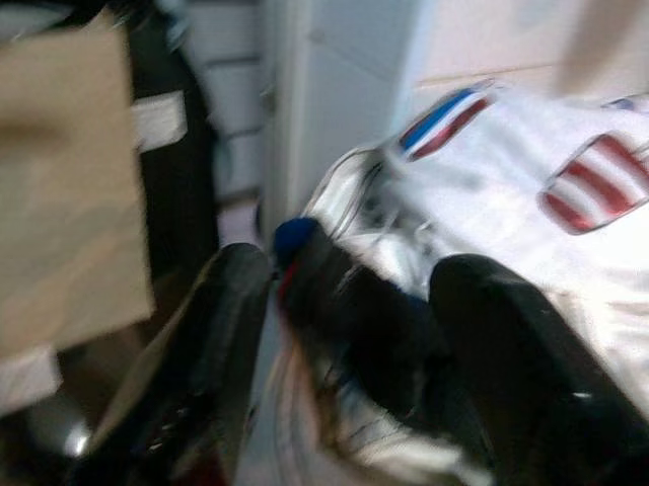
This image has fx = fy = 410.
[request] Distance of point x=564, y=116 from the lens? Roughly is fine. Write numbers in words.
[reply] two hundred three millimetres
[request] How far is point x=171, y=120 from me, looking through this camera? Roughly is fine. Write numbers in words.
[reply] three hundred ninety-six millimetres
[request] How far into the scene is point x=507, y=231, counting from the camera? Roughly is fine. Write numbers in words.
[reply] one hundred eighty-one millimetres
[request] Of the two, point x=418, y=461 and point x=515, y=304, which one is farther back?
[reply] point x=418, y=461
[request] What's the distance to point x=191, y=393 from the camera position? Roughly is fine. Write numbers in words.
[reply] fifty-seven millimetres
